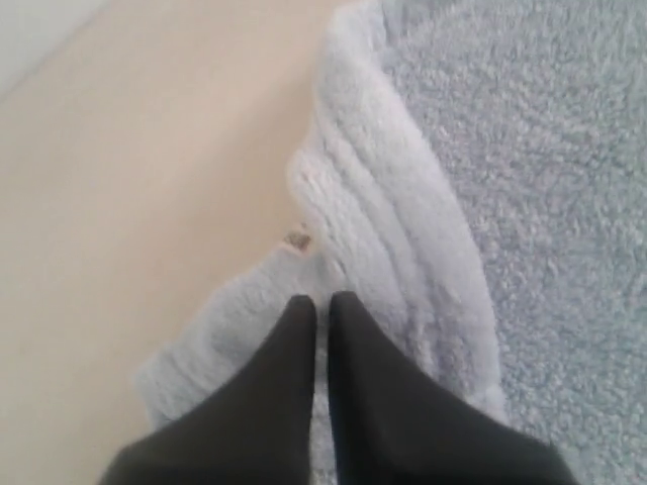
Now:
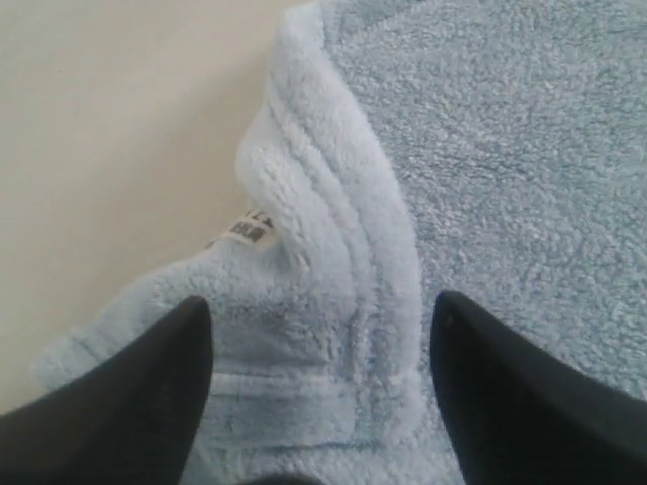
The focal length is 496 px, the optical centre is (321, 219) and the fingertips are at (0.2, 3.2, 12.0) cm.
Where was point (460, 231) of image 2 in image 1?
[549, 239]
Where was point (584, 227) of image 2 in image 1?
out of view
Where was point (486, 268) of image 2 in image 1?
[581, 281]
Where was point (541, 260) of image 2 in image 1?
[645, 270]
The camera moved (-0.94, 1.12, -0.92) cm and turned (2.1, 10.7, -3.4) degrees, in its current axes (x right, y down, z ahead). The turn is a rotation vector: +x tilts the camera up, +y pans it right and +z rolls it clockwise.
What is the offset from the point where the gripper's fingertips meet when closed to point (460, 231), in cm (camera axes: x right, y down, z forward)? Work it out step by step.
In image 1: (549, 239)
Lens distortion: small
Without the rotation = (549, 239) rotated by (-2.1, -10.7, 3.4) degrees = (443, 265)
Parallax in y = 265 − 231 = 34 px
Pixels from centre = 265 − 219 = 46 px
Depth = (focal length × move down − pixels from centre × move ahead) / parallax = (496 × 1.12 − 46 × (-0.92)) / 34 = (555.52 − (-42.32)) / 34 = 597.84 / 34 = 17.6 cm
Right of the camera = (x − centre x) × depth / focal length = (460 − 321) × 17.6 / 496 = 4.9 cm
Down from the camera = (y − centre y) × depth / focal length = (231 − 219) × 17.6 / 496 = 0.4 cm
Offset = (right, down, depth) − fingertips = (4.9, 0.4, 17.6) − (0.2, 3.2, 12.0) = (4.7, -2.8, 5.6) cm
Between the fingers? no
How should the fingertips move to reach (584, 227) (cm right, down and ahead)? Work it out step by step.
In image 1: out of view, so can't triangulate
Depth ≈ 16.8 cm
Right of the camera = (x − centre x) × depth / focal length = (584 − 321) × 16.8 / 496 = 8.9 cm
Down from the camera = (y − centre y) × depth / focal length = (227 − 219) × 16.8 / 496 = 0.3 cm
Offset = (right, down, depth) − fingertips = (8.9, 0.3, 16.8) − (0.2, 3.2, 12.0) = (8.7, -2.9, 4.8) cm
Between the fingers? no
